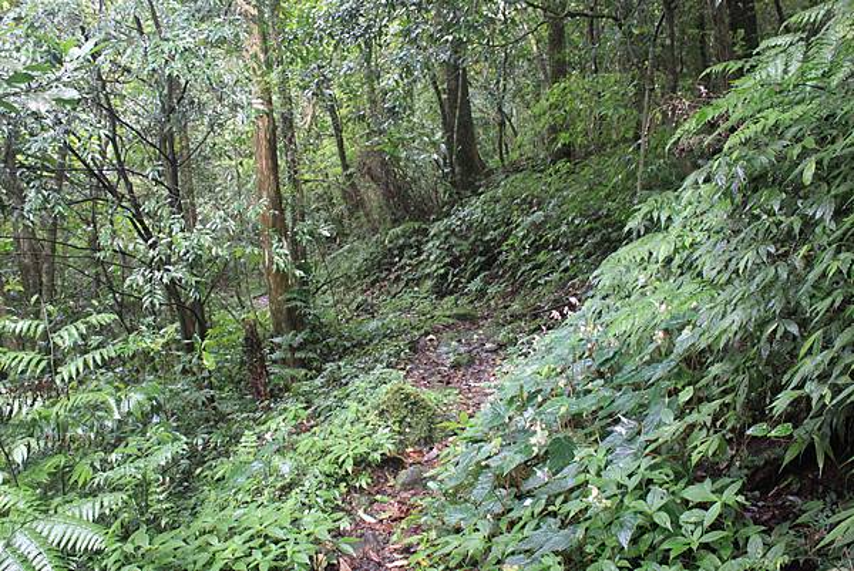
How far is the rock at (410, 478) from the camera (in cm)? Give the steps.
Endpoints: (396, 484), (425, 470)
Physical span ≈ 23.5 cm
Apparent span = √((425 - 396)² + (484 - 470)²) = 32 px
Focal length ≈ 610 px
Depth = focal length · physical span / apparent span = 610 · 23.5 / 32 = 448.0 cm
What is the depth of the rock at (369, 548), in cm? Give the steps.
Endpoints: (371, 531), (371, 559)
Physical span ≈ 17.4 cm
Apparent span = 559 - 531 = 28 px
Depth = focal length · physical span / apparent span = 610 · 17.4 / 28 = 379.1 cm
